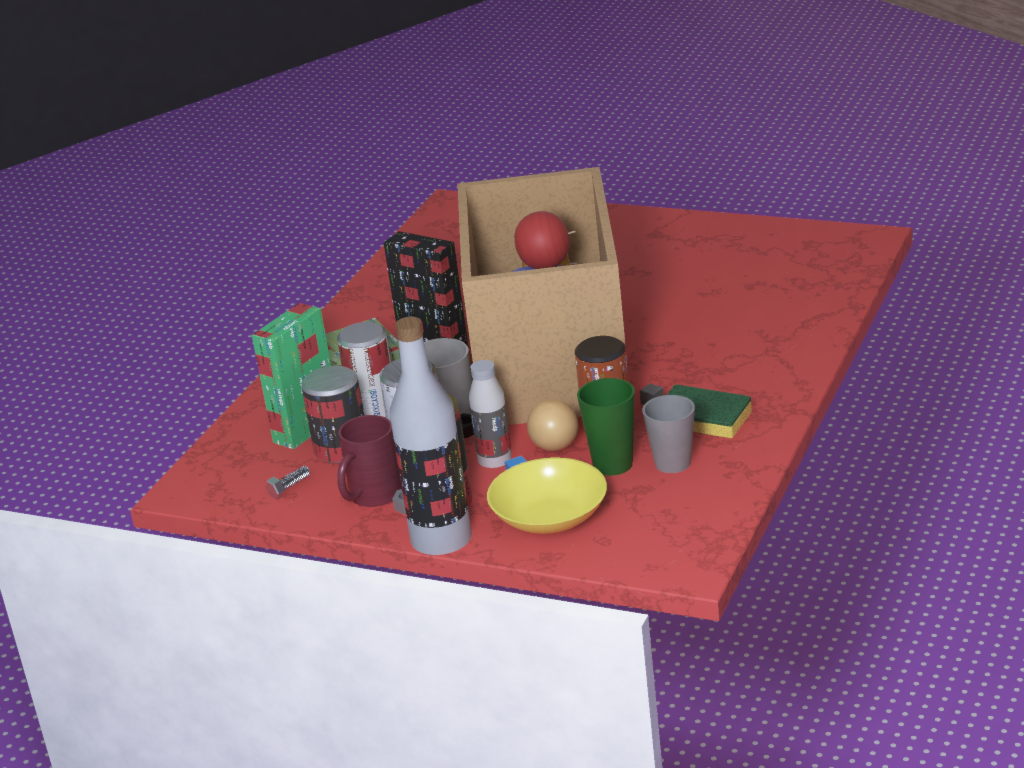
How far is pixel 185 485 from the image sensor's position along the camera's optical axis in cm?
267.3

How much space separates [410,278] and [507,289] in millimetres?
271

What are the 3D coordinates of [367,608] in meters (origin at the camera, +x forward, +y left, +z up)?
(2.195, 0.155, -0.241)

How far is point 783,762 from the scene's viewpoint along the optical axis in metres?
3.126

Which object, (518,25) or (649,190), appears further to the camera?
(518,25)

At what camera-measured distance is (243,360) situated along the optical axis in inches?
173.50

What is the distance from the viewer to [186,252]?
4.899 meters

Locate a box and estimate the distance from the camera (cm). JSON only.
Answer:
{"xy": [426, 284], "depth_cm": 283.5}

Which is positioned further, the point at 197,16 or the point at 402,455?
the point at 197,16

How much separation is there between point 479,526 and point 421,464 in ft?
0.495

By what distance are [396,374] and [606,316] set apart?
0.281 m

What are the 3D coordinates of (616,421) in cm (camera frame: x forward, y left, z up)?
(253.3, -13.0, -4.7)

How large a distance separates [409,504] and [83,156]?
328.1 centimetres

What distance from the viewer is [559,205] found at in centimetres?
287.4

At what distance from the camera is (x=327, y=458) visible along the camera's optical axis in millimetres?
2674

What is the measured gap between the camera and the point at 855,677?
3.280 m

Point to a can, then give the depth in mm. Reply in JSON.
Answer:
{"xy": [330, 408], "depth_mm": 2631}

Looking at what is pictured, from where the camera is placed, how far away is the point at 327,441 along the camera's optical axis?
8.721 feet

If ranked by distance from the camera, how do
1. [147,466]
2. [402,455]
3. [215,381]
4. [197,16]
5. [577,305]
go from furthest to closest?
1. [197,16]
2. [215,381]
3. [147,466]
4. [577,305]
5. [402,455]
